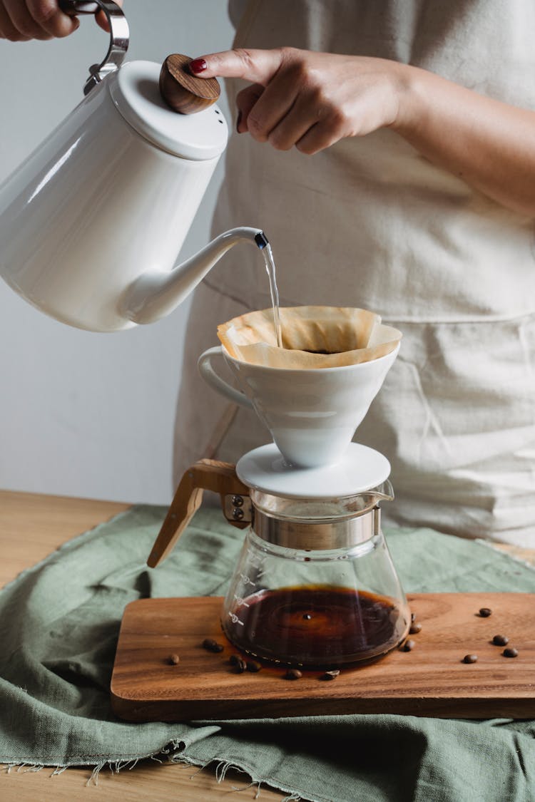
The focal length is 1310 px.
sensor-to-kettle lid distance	79.9 centimetres.
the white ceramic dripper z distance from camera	82.1 centimetres.
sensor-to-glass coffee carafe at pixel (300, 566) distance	87.7 centimetres.
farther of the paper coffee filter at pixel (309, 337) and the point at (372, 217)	The point at (372, 217).
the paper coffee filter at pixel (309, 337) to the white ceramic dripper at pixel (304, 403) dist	8.9 centimetres.
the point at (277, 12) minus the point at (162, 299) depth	27.4 centimetres.
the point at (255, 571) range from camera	89.9 centimetres.
